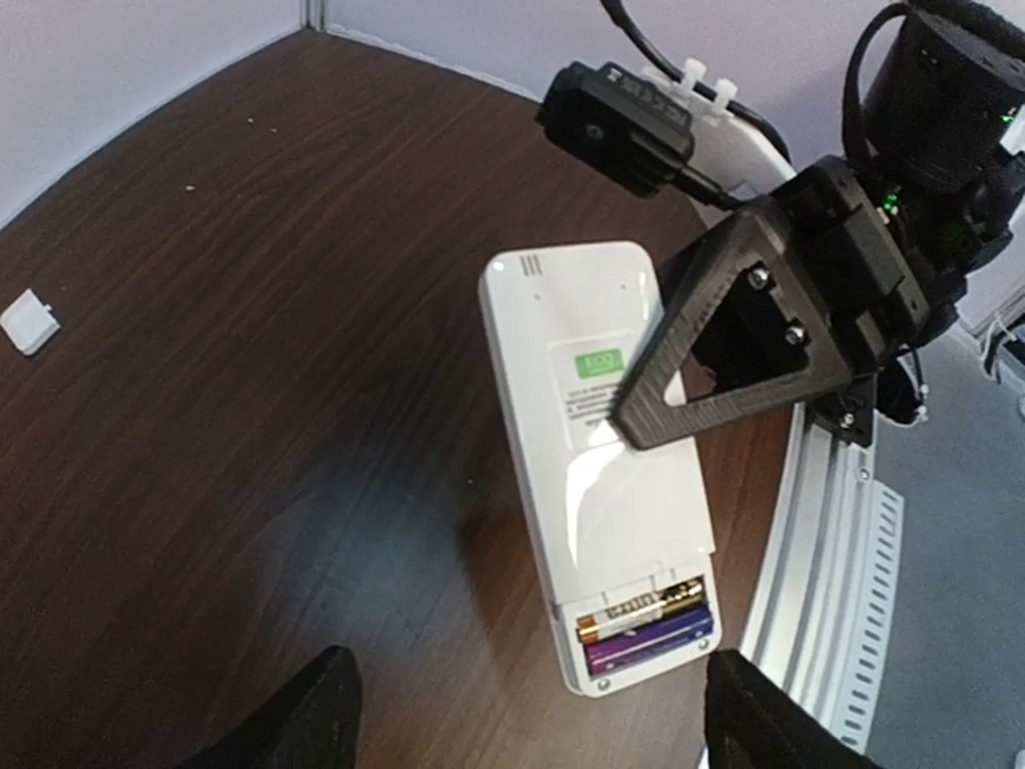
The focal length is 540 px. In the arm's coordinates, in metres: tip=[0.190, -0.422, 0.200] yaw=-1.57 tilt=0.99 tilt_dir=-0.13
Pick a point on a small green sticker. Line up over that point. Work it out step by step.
Small green sticker: pixel (599, 364)
Going straight down, the gripper lands at: (457, 692)
Gap right in the image ≈ 0.022 m
Gap up in the image ≈ 0.087 m
Image right, in the arm's axes = (cos(yaw), sin(yaw)) = (cos(-1.57), sin(-1.57)) = (0.001, -1.000)
Image up, in the arm's axes = (-sin(yaw), cos(yaw)) = (1.000, 0.001)
Move = gap right × image right + gap up × image up = 0.022 × (0.001, -1.000) + 0.087 × (1.000, 0.001) = (0.087, -0.022) m
Target = tip + move = (0.190, -0.422) + (0.087, -0.022) = (0.277, -0.444) m
Length of the move = √(0.087² + (-0.022)²) = 0.090 m
Lined up to begin with (within 0.02 m)? 0.090 ≥ 0.02, so no
